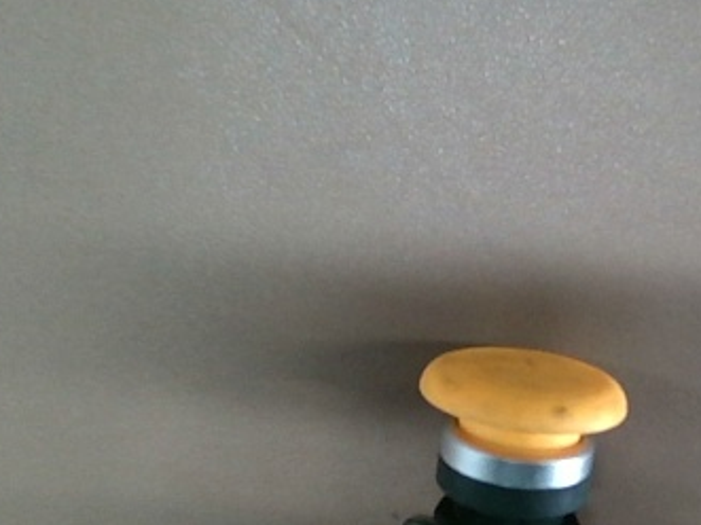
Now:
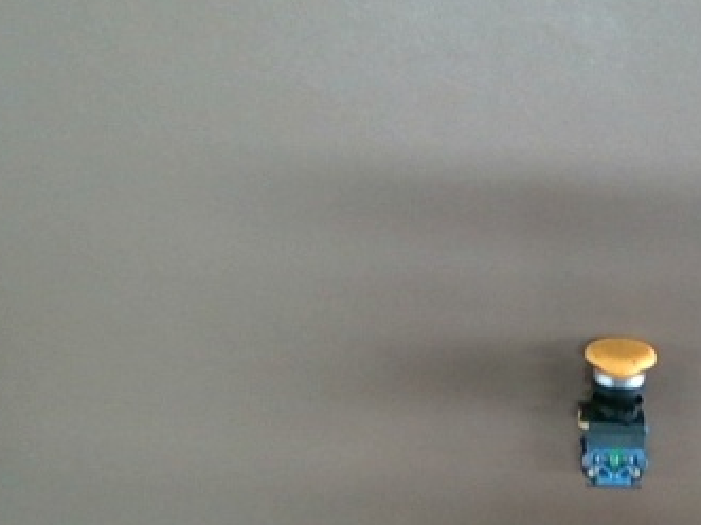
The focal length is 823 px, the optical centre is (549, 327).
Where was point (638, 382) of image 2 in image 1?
[570, 474]
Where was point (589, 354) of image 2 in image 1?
[433, 384]
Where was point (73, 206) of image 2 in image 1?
out of view
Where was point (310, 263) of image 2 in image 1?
out of view
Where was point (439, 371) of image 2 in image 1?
[25, 397]
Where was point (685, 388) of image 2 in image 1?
[691, 505]
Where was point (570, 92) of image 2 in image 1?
out of view
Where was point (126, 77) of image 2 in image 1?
out of view
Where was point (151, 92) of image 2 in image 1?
out of view
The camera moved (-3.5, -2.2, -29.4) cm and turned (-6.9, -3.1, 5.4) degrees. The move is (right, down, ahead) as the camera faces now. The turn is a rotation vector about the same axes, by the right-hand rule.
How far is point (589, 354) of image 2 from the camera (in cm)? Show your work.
In image 1: (433, 384)
Lens distortion: small
Corrected for the turn = (433, 384) rotated by (6.9, 3.1, -5.4) degrees = (479, 293)
Shift in x = 479 - 589 = -110 px
Pixels from centre = 479 - 549 = -70 px
Depth = (focal length * move right - pixels from centre * move ahead) / shift = (823 * (-3.5) - (-70) * (-29.4)) / (-110) = (-2880.5 - 2058) / (-110) = -4938.5 / (-110) = 44.9 cm
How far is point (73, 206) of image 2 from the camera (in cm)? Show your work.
In image 1: out of view, so can't triangulate
Depth ~ 43.9 cm
